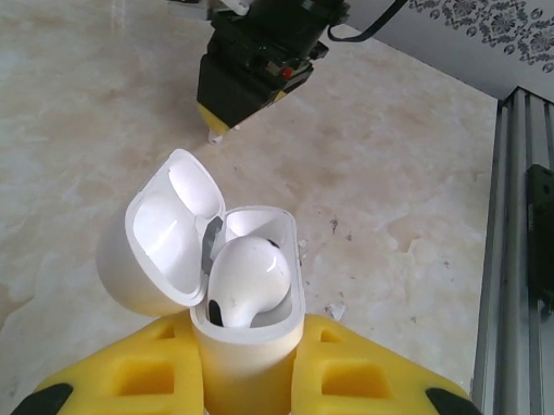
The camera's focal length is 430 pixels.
To grasp the earbud, the gripper must open about 1.4cm.
The camera is separated from the earbud by 7.6cm.
Straight-line distance, the earbud near (250, 273) to the charging case near (159, 246): 1.8cm.
